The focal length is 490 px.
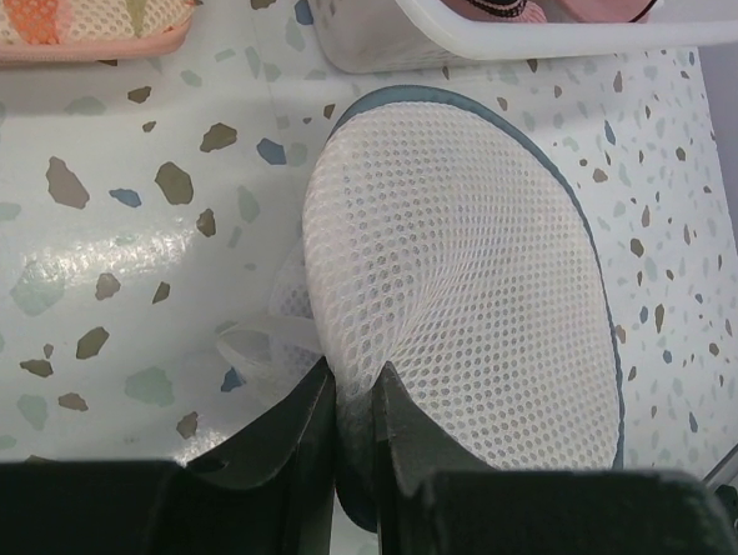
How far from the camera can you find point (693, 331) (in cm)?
45.1

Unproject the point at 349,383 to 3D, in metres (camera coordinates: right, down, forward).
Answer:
(-0.005, 0.027, 0.122)

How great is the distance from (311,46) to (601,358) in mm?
208

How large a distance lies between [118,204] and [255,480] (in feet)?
0.573

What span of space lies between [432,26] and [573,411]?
14.5 centimetres

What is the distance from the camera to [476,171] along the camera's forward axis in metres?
0.181

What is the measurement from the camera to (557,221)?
0.202 m

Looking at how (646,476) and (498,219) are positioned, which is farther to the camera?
(498,219)

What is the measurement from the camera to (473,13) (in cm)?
19.7

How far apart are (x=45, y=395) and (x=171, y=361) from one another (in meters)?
0.045

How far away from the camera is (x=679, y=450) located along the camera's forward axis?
16.46 inches

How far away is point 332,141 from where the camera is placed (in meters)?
0.146

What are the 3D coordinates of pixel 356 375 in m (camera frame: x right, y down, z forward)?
(-0.003, 0.025, 0.123)

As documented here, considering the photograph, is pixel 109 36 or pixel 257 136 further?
pixel 257 136

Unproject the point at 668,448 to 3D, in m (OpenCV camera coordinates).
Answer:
(0.261, 0.148, 0.408)

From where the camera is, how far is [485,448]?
154 millimetres

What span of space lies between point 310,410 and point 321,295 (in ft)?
0.115

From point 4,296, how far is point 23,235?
2.3cm

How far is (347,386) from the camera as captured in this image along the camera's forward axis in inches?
4.79

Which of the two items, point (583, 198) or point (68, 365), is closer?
point (68, 365)

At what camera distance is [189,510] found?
0.129 ft

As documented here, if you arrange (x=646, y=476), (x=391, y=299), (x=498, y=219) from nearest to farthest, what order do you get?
(x=646, y=476), (x=391, y=299), (x=498, y=219)

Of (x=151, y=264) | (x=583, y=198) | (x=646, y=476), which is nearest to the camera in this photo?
(x=646, y=476)
